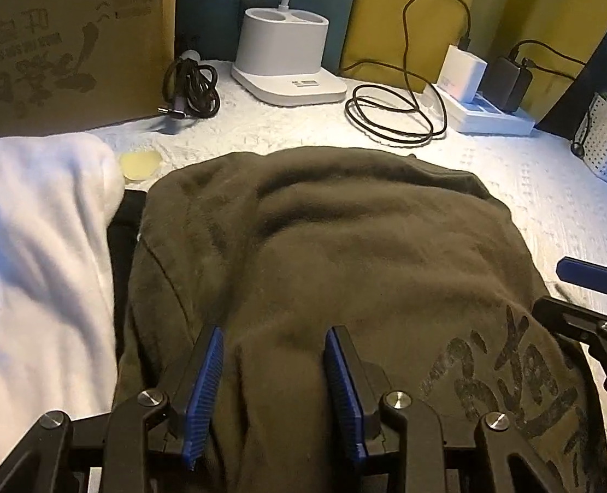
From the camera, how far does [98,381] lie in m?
0.099

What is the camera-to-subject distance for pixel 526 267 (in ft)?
0.581

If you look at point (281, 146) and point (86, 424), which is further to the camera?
point (281, 146)

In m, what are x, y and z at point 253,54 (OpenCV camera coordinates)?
(-0.045, -0.184, 0.281)

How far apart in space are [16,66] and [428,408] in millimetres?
284

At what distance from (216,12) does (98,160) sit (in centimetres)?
23.8

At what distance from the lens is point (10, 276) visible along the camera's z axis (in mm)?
103

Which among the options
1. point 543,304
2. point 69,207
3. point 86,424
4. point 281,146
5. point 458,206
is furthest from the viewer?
point 281,146

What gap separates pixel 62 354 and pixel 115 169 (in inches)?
3.73

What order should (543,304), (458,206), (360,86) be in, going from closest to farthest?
(543,304) → (458,206) → (360,86)

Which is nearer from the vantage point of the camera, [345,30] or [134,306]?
[134,306]

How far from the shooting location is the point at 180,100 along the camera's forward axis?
0.224 m

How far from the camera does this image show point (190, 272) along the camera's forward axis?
0.128m

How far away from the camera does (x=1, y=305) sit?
3.83 inches

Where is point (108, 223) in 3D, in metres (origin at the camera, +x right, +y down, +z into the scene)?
(-0.091, -0.011, 0.138)

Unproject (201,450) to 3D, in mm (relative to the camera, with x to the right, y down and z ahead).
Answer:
(-25, 53, 72)

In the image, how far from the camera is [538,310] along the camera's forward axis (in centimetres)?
16.1

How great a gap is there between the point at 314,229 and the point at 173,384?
0.345 feet

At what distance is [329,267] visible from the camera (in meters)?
0.153

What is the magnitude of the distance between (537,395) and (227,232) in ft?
0.571

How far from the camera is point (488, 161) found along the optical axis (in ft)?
0.998

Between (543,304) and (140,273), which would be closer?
(140,273)

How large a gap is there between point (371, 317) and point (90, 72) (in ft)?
0.782
